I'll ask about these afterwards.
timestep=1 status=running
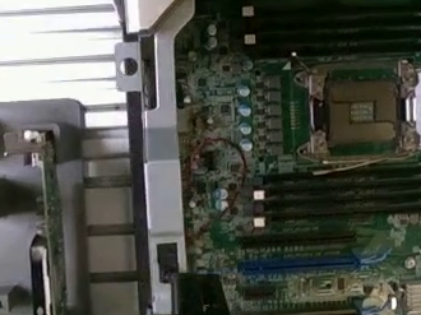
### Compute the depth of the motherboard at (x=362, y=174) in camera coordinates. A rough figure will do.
About 40 cm from the camera.

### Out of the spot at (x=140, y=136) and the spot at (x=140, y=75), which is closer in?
The closer one is the spot at (x=140, y=75).

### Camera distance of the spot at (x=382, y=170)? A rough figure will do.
Roughly 40 cm from the viewpoint.

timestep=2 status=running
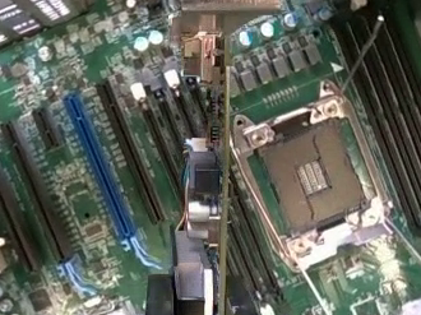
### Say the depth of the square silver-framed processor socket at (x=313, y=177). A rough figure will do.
Roughly 31 cm.

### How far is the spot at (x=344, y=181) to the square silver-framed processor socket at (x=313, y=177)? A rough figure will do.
The distance is about 2 cm.

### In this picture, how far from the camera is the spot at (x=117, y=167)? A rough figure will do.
30 cm or so.

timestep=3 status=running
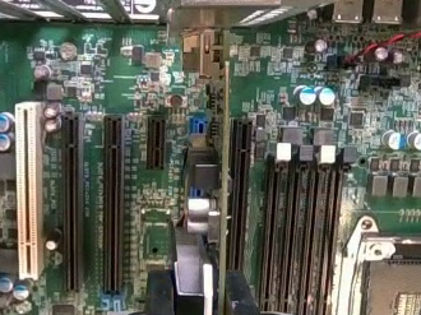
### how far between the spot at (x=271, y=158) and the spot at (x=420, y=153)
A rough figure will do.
I get 8 cm.

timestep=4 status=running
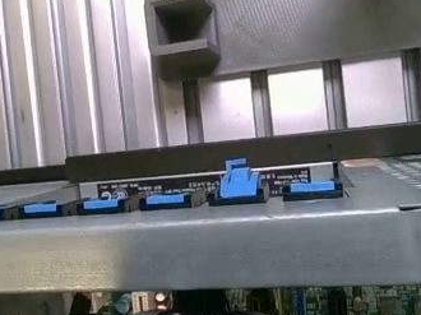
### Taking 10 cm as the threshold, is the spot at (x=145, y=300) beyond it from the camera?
Yes.

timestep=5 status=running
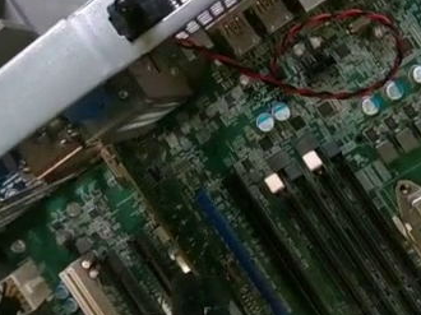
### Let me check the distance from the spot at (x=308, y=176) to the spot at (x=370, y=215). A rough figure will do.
Close to 4 cm.

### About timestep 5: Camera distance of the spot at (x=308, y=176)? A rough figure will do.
Estimated at 26 cm.

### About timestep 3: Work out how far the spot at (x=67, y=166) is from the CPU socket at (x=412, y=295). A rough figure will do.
Roughly 19 cm in a straight line.

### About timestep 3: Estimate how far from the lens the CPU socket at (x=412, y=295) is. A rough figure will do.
Around 28 cm.

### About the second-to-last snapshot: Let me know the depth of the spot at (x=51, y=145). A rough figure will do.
Somewhere near 31 cm.

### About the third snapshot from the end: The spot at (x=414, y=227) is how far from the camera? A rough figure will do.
It's roughly 27 cm from the lens.

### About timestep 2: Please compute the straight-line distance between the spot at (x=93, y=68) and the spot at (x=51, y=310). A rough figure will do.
Approximately 15 cm.

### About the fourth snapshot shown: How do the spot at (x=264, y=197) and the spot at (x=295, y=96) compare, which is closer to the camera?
That's the spot at (x=264, y=197).

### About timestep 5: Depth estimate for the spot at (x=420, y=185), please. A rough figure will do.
Roughly 25 cm.

